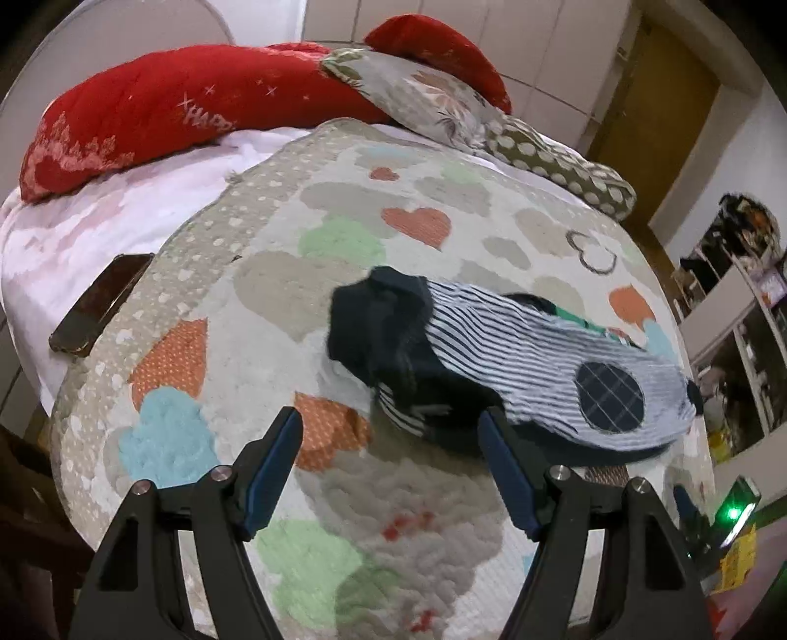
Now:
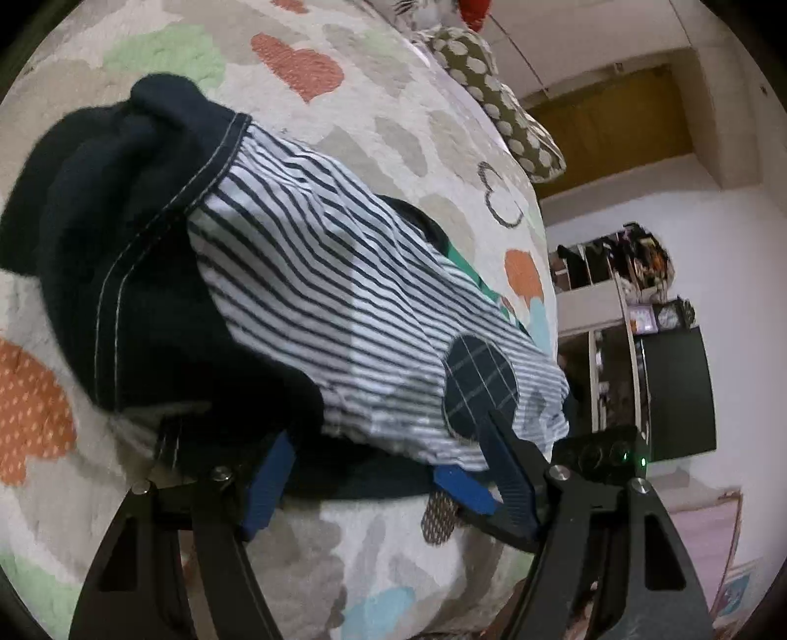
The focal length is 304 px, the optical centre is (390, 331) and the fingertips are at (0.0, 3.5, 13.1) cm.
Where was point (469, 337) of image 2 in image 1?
[590, 363]
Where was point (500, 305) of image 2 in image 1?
[609, 334]
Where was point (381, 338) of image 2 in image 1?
[529, 372]
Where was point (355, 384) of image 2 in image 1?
[520, 398]
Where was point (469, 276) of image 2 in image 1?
[576, 323]
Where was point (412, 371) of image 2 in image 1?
[553, 388]
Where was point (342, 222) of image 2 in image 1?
[490, 317]
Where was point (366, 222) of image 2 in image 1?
[502, 313]
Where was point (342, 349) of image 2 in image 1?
[508, 381]
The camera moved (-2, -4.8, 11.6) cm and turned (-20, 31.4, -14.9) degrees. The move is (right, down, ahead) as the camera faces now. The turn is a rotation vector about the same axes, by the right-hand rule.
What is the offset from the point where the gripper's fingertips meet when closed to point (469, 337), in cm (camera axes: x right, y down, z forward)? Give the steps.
In image 1: (590, 363)
Lens distortion: too large to triangulate
Depth ≈ 22.1 cm
Right of the camera ≈ 5.9 cm
Down from the camera ≈ 0.5 cm
Offset = (right, down, depth) - fingertips = (5.9, 0.5, 22.1) - (0.0, 3.5, 13.1) = (5.9, -3.0, 9.0) cm
Between the fingers? no
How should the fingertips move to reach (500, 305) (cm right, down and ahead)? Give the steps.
In image 1: (609, 334)
Lens distortion: too large to triangulate
Depth ≈ 25.1 cm
Right of the camera ≈ 9.6 cm
Down from the camera ≈ -2.2 cm
Offset = (right, down, depth) - fingertips = (9.6, -2.2, 25.1) - (0.0, 3.5, 13.1) = (9.6, -5.7, 12.0) cm
Between the fingers? no
